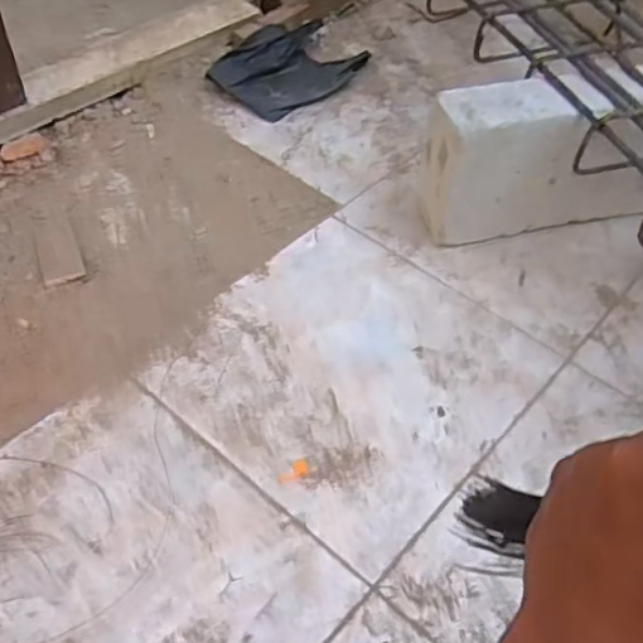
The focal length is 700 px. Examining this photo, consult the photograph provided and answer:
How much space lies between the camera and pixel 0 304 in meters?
0.911

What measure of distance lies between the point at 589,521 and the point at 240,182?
0.954 meters

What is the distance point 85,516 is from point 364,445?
0.313m

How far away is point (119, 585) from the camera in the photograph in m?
0.685

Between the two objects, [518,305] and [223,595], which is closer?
[223,595]

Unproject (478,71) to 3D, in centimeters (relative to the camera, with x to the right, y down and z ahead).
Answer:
(30.3, -48.3, 136.4)

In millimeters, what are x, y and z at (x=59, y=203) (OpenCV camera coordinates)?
(-397, -179, 1059)

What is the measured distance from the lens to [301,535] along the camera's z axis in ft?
2.393

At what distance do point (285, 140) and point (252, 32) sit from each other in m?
0.303

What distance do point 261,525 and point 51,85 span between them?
0.846 metres

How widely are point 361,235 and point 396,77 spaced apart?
478mm

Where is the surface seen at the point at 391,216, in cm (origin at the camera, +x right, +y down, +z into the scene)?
(10.5, -15.9, 106.3)

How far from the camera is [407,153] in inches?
47.03

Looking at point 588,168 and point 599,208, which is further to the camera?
point 599,208

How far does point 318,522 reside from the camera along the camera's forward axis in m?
0.740

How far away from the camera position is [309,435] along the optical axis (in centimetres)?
81.1

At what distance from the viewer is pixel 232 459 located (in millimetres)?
783

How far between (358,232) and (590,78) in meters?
0.384

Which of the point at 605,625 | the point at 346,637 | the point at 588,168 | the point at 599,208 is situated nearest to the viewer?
the point at 605,625

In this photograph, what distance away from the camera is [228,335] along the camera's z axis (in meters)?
0.900

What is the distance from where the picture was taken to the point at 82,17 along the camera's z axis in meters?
1.470

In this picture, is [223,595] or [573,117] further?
[573,117]

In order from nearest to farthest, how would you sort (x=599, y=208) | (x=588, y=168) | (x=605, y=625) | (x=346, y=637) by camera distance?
1. (x=605, y=625)
2. (x=346, y=637)
3. (x=588, y=168)
4. (x=599, y=208)
